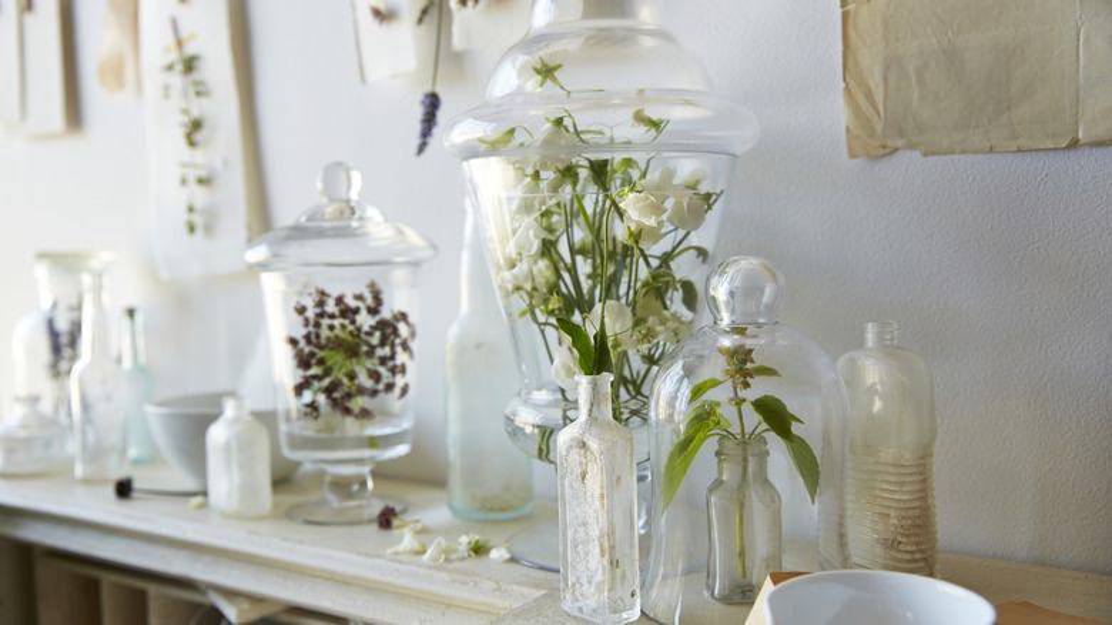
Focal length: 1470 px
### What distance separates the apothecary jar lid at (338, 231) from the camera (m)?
around 1.19 metres

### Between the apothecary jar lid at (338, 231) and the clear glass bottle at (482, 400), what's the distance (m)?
around 0.18 metres

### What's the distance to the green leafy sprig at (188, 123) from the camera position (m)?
around 1.46 metres

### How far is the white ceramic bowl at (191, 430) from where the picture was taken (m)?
around 1.28 metres

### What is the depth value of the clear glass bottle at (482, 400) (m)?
around 1.19 metres

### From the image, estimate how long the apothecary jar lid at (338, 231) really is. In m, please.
around 0.15 metres

